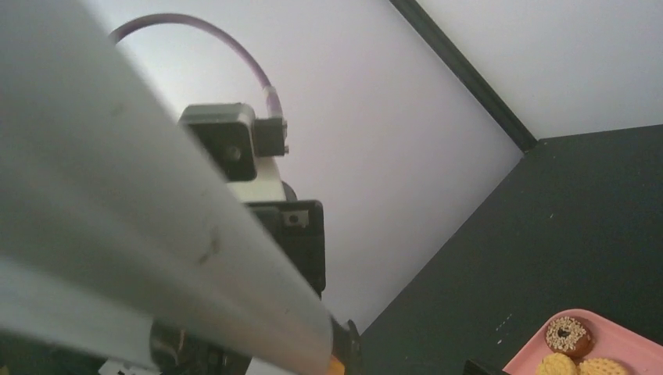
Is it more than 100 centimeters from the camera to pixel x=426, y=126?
nope
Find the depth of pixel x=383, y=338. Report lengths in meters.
0.628 meters
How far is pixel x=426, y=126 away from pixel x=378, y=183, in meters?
0.169 meters
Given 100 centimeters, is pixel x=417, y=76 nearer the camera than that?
yep
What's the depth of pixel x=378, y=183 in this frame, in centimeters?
75.7 centimeters
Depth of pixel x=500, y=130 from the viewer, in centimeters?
78.7 centimeters
